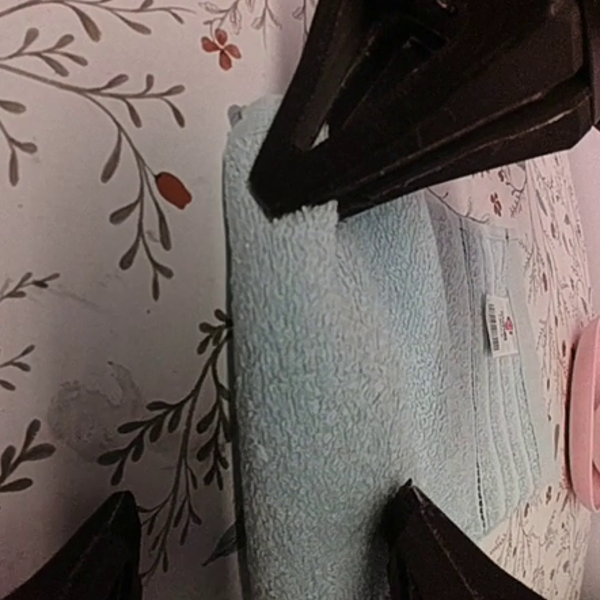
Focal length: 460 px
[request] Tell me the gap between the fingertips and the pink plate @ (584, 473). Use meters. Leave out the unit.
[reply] 0.358
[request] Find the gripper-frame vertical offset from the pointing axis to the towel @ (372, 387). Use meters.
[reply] 0.012 up
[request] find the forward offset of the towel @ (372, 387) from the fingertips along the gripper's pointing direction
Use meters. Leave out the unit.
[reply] 0.030
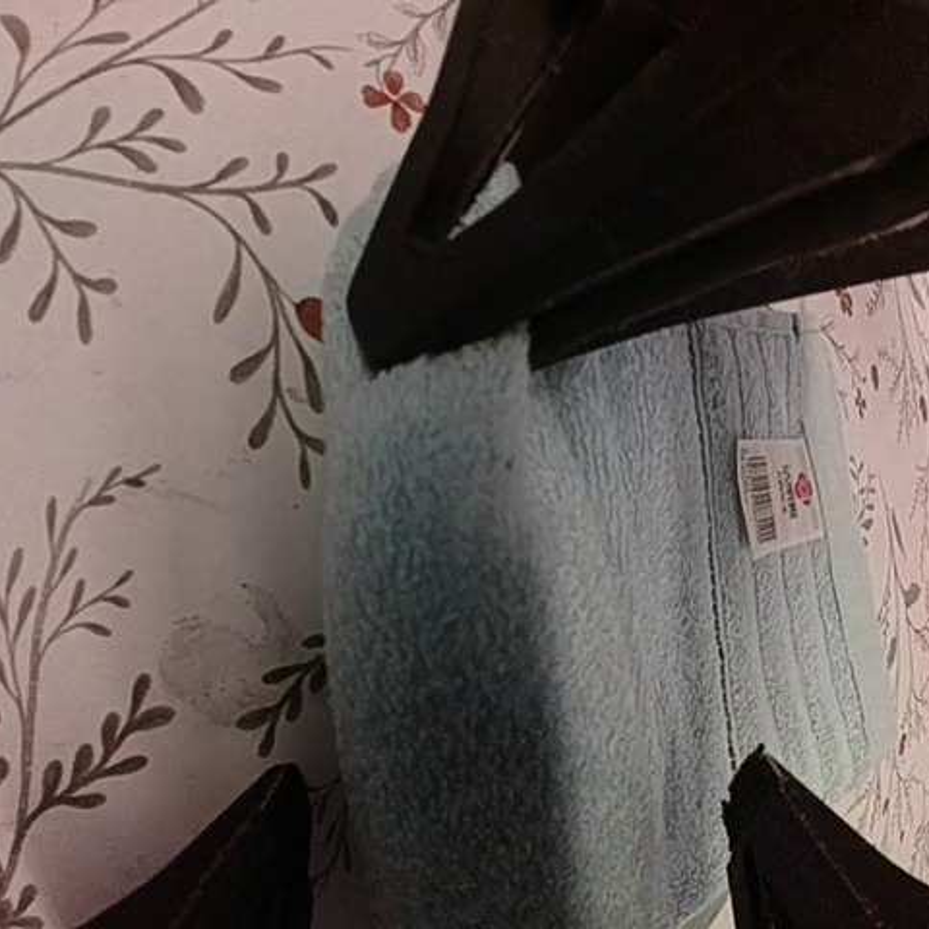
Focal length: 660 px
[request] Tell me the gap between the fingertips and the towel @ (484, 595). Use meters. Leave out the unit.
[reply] 0.038
